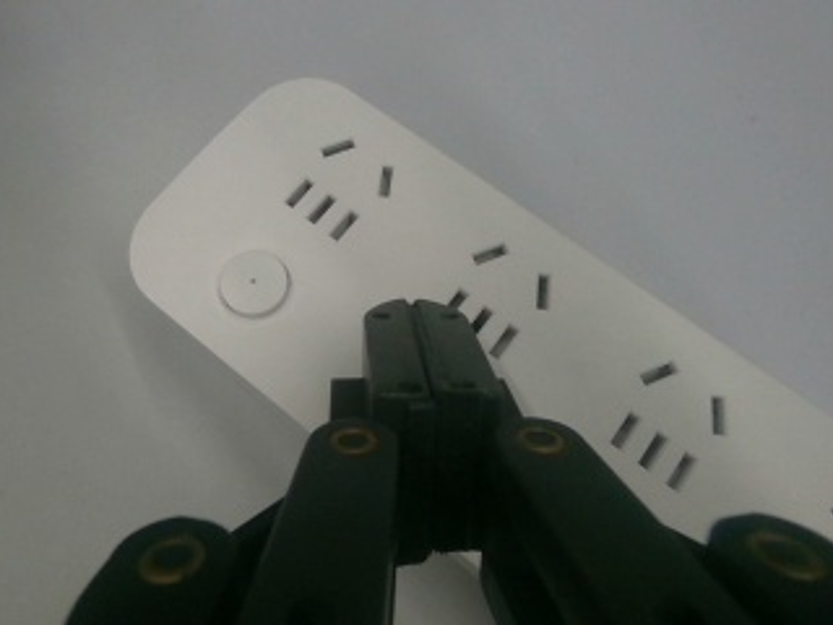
real distance the round button seen at column 256, row 282 to the power strip seen at column 527, row 300 (centimetres) = 5.7
the round button_width (centimetres) = 1.5
depth of the round button (centimetres) = 12.0
